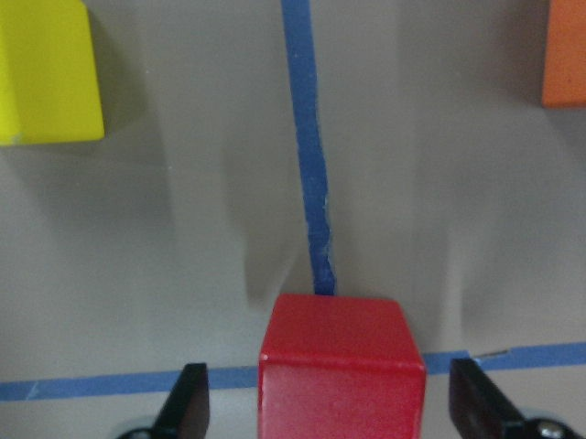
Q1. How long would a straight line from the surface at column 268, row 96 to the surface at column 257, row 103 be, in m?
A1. 0.005

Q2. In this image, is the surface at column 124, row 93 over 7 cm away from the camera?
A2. yes

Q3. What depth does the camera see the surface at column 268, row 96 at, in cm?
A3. 15.7

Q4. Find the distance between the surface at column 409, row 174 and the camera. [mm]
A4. 159

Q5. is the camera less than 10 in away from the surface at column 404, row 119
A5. yes

